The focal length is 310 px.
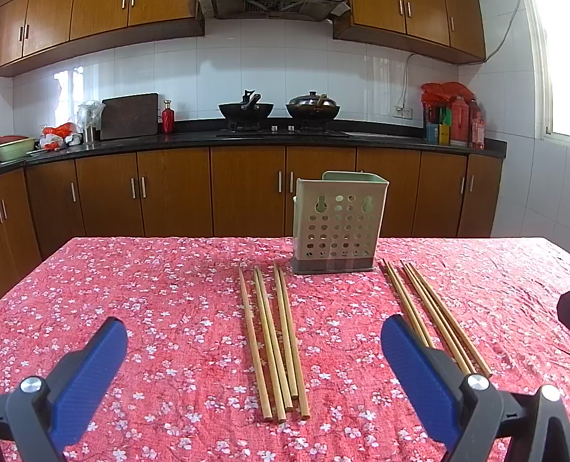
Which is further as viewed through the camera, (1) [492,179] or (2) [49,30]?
(1) [492,179]

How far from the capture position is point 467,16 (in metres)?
1.532

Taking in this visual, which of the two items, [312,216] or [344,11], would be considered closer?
[312,216]

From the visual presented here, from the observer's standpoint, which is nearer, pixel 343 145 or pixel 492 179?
pixel 343 145

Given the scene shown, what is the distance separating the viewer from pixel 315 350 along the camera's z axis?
304mm

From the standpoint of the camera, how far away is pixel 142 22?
1313 mm

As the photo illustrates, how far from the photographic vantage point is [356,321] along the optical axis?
35.1cm

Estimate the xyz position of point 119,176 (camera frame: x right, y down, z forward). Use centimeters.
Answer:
(-86.3, -29.1, 141.8)

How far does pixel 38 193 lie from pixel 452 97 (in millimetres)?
2800

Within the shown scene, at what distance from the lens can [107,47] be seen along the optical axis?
5.179 ft

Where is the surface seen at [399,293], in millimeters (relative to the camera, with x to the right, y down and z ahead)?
(164, 87, 409)

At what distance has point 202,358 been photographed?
0.282 meters

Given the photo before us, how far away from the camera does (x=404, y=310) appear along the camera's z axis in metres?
0.374

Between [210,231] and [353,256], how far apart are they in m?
1.246

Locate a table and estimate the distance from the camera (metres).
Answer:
[9, 333], 0.248 metres

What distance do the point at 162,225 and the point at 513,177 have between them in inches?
89.38

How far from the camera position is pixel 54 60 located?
4.883ft

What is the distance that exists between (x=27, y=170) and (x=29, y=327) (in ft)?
5.368

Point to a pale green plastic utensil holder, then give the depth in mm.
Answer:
[339, 222], 439 mm
